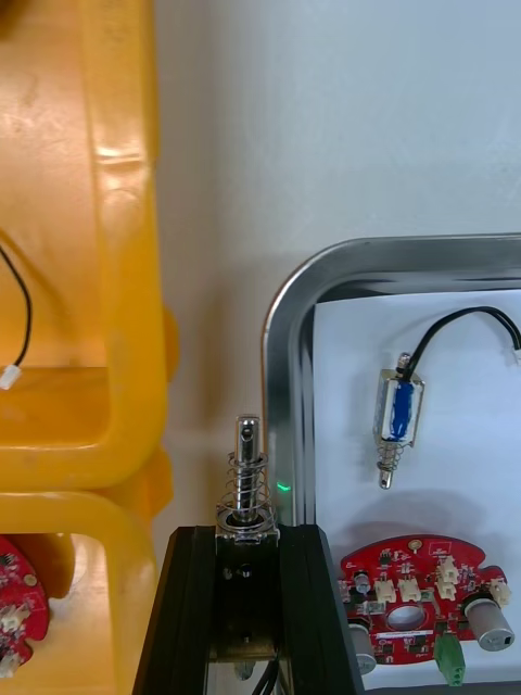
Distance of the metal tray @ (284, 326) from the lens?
About 155 mm
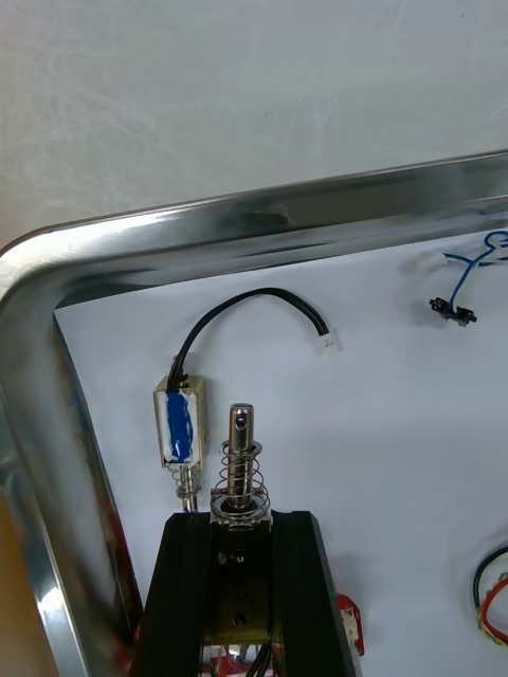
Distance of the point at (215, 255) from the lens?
About 127 mm
